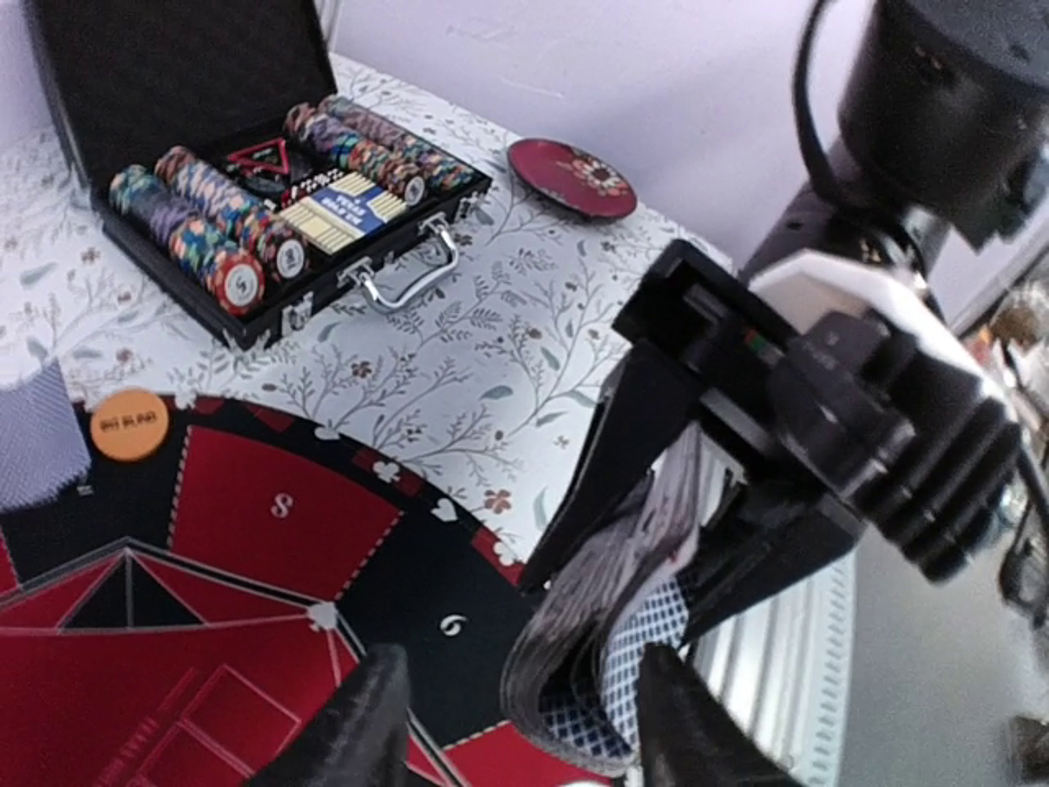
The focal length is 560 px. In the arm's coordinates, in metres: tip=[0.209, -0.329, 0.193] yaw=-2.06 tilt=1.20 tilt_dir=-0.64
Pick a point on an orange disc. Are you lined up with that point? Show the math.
Orange disc: pixel (128, 422)
Going straight down, the gripper lands at: (495, 683)
Error right in the image ≈ -0.172 m
Error up in the image ≈ 0.137 m
Image right, in the arm's axes = (cos(yaw), sin(yaw)) = (cos(-2.06), sin(-2.06)) = (-0.470, -0.883)
Image up, in the arm's axes = (-sin(yaw), cos(yaw)) = (0.883, -0.470)
Move = error right × image right + error up × image up = -0.172 × (-0.470, -0.883) + 0.137 × (0.883, -0.470) = (0.202, 0.087) m
Goal = tip + move = (0.209, -0.329) + (0.202, 0.087) = (0.411, -0.242) m
Length of the move = √(0.202² + 0.087²) = 0.220 m
Lined up (within 0.02 m)? 0.220 ≥ 0.02, so no
